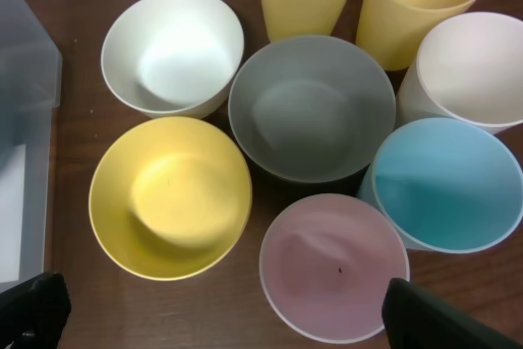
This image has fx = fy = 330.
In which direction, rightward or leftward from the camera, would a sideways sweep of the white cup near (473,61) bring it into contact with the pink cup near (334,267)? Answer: Leftward
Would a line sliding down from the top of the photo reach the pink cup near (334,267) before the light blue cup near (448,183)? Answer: No
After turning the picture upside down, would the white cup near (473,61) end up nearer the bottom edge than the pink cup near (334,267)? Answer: Yes
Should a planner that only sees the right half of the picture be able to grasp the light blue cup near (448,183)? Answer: Yes
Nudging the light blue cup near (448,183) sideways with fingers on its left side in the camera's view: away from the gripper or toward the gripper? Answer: Away from the gripper
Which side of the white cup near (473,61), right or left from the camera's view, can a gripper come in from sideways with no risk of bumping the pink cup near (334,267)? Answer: Right
